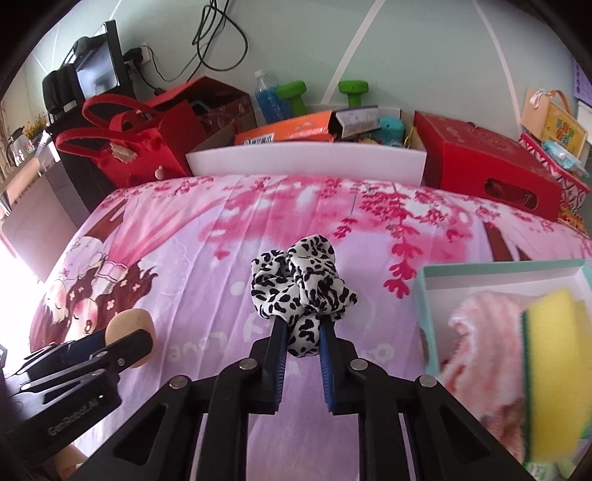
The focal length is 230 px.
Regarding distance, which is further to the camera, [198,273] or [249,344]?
[198,273]

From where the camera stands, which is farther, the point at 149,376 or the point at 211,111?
the point at 211,111

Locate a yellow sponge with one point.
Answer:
(555, 352)

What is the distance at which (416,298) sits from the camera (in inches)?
6.20

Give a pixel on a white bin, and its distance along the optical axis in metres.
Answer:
(307, 159), 0.307 metres

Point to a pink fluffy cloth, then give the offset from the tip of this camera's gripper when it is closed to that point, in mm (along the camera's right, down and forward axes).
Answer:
(481,333), offset (89, -1, -47)

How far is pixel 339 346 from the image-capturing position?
9.1cm

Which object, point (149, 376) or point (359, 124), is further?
point (359, 124)

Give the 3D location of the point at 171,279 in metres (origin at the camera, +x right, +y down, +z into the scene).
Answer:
(-0.130, 0.018, 0.204)

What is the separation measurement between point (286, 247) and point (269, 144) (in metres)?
0.191

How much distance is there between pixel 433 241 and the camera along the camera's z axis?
7.82 inches

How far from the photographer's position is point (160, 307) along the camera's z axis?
18.3cm

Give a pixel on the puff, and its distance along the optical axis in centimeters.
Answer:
(128,326), 13.1 centimeters

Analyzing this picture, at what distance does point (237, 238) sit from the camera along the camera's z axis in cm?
23.0

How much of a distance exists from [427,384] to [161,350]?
0.187 meters

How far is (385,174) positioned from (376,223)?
115 mm

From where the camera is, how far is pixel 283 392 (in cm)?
13.3

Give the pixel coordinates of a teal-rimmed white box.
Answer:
[500, 268]

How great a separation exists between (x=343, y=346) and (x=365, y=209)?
18.1cm

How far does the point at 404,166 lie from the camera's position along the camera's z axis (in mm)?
274

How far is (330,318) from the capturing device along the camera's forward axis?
11.5 cm

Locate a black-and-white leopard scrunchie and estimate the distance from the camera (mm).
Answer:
[302,285], 114 mm

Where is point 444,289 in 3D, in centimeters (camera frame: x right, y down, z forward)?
(12.1, 2.3, 16.3)
